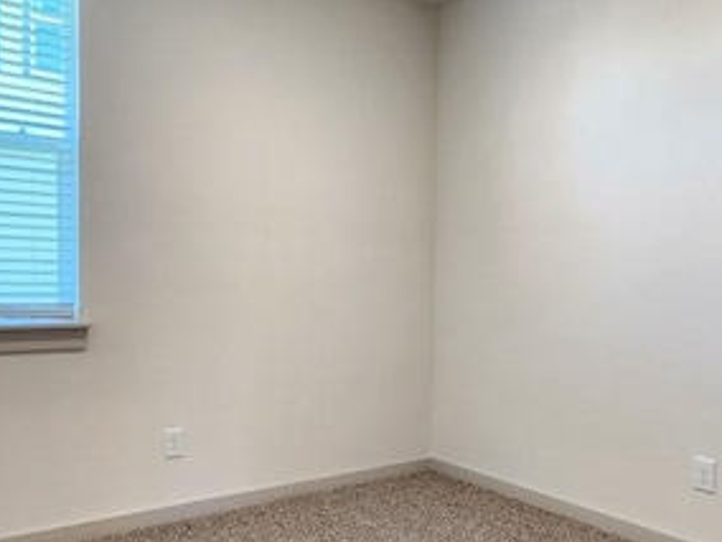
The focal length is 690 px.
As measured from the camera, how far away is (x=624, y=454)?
2.73 m

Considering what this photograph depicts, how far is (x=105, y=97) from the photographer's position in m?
2.71

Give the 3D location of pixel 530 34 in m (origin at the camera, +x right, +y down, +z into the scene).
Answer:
(0.78, -1.08, 3.20)

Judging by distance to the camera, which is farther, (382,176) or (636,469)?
(382,176)

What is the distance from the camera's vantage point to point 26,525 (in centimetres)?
254

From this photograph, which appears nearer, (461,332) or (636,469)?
(636,469)

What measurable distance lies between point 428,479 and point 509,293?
106 cm

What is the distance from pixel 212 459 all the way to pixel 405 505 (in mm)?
895

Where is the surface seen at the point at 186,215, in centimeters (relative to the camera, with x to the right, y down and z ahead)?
(-72, -23, 291)

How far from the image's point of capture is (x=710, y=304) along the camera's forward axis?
2463 mm

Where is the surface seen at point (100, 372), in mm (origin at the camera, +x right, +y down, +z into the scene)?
(-1013, 403, 2700)

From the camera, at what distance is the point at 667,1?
264cm

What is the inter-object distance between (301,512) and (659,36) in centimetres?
243

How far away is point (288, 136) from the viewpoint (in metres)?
3.19

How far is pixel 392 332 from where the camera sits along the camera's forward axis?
355 centimetres

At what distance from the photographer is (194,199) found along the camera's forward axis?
9.60 feet

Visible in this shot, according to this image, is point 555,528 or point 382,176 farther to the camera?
point 382,176

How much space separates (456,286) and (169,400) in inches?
60.5

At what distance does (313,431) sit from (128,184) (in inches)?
55.3

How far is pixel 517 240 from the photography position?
10.6ft

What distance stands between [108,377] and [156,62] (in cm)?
127
